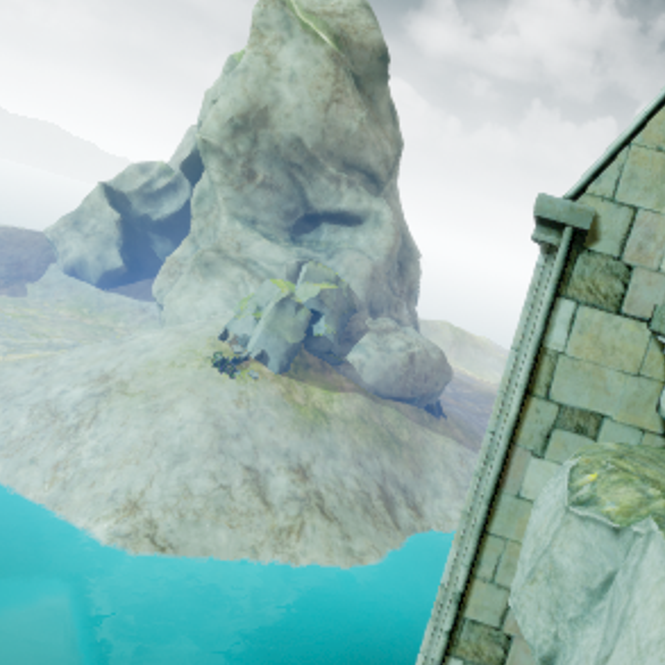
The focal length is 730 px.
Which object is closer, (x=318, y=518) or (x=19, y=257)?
(x=318, y=518)

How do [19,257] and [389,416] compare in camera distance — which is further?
[19,257]

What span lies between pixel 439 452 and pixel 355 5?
98.5ft

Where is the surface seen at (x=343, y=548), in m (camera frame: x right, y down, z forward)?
(0.62, 10.29, 33.73)

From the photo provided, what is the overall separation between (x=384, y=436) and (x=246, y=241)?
50.2ft

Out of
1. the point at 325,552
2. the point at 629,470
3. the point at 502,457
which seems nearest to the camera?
the point at 629,470

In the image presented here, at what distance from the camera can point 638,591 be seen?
2.79 m

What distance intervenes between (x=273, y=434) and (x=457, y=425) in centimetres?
1733

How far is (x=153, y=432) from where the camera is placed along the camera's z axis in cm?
3499

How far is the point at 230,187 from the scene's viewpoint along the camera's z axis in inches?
1948

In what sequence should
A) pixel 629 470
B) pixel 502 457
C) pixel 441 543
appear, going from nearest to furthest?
1. pixel 629 470
2. pixel 502 457
3. pixel 441 543

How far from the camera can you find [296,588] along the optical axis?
103 ft

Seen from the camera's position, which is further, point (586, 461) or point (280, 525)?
point (280, 525)

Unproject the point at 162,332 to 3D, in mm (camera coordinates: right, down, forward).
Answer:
(-8997, 295, 42341)

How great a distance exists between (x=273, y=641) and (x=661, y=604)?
30186 millimetres

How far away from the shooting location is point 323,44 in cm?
5016

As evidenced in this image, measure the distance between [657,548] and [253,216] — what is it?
47704 mm

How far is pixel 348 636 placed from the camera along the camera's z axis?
31141 mm

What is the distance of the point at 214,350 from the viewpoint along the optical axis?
39645mm

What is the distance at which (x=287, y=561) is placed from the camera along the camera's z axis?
106 ft

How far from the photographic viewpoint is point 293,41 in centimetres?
4998

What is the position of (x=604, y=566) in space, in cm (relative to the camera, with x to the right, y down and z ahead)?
(131, 113, 324)

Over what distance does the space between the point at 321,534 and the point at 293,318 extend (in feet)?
40.6
